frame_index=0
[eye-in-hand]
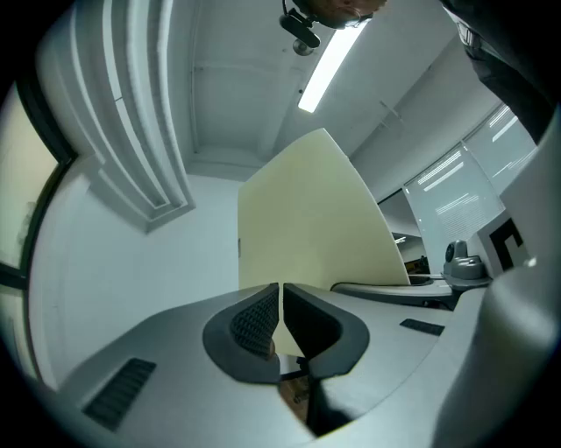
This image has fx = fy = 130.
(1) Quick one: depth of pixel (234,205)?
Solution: 170 cm
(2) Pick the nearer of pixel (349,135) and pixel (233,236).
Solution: Pixel (233,236)
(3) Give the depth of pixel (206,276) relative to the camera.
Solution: 125 cm
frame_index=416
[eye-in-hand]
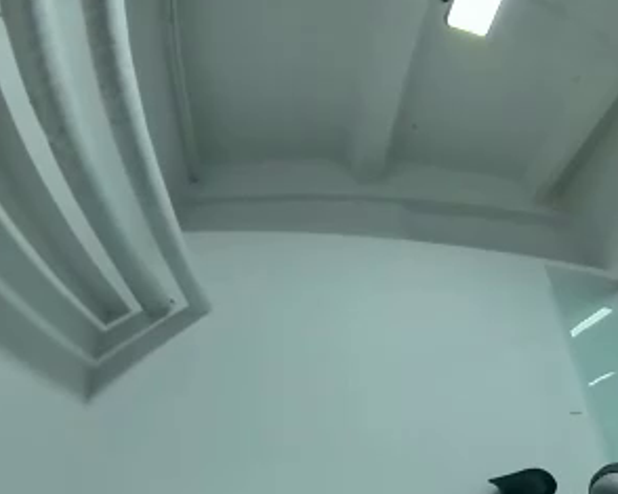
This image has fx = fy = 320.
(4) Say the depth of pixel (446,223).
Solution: 230 cm
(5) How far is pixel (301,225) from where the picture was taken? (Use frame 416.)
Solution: 223 cm
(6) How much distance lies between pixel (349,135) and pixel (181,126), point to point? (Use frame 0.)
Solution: 284 cm
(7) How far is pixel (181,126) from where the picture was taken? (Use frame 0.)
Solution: 133 cm
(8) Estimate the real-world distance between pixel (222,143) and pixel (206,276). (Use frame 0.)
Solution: 226 cm
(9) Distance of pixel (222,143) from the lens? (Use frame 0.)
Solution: 213 cm
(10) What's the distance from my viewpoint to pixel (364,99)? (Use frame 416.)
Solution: 220 cm
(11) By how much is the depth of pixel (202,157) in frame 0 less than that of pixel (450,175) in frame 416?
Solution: 67 cm
